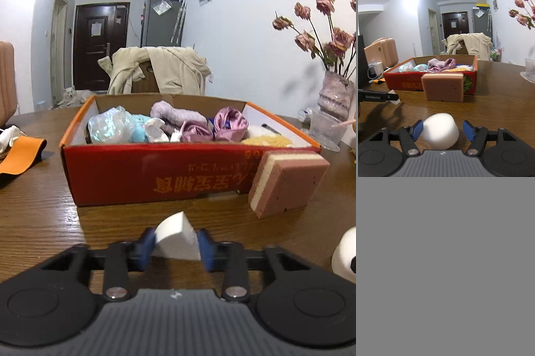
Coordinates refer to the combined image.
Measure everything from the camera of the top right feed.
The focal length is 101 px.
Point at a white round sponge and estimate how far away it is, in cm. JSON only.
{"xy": [441, 132], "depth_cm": 12.3}
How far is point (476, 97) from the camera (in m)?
0.267
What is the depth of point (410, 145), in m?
0.062
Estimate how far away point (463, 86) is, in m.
0.232
